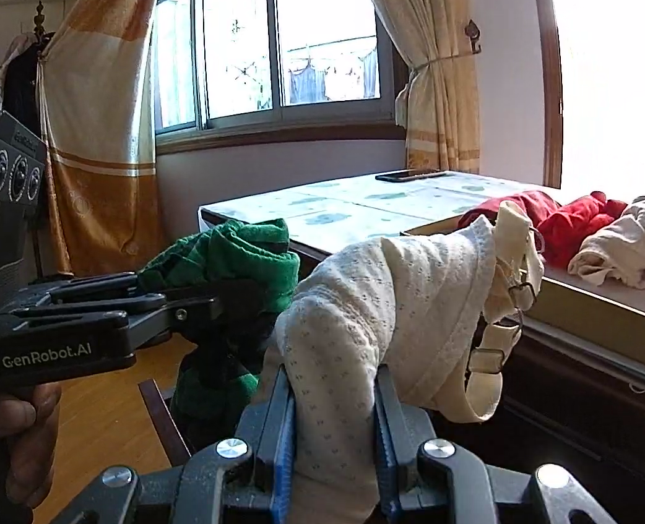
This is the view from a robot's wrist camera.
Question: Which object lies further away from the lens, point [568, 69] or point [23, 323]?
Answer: point [568, 69]

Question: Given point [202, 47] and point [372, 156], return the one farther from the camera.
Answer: point [202, 47]

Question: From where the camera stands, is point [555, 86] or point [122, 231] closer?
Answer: point [555, 86]

